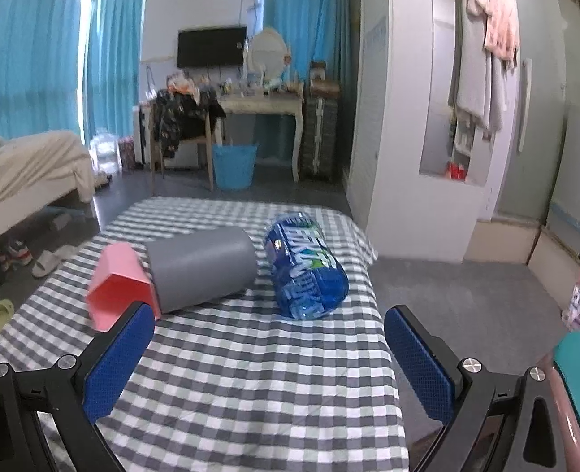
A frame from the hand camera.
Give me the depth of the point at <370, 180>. Relative to the camera, the point at <370, 180> sits at a depth of 1.25m.
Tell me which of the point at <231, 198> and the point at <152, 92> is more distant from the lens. Measured from the camera, the farther of the point at <231, 198> and the point at <152, 92> is the point at <152, 92>.
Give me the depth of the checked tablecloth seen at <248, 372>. The camera is separated from the checked tablecloth seen at <248, 372> by 0.20m.
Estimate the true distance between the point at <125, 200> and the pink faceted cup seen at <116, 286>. As the crow flies, the point at <125, 200> to the pink faceted cup seen at <116, 286> is 1.88m.
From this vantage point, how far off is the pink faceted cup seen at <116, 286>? The z-distance from the camera to the pink faceted cup seen at <116, 286> is 0.20m.
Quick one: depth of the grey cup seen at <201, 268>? The grey cup seen at <201, 268> lies at roughly 0.24m from the camera.
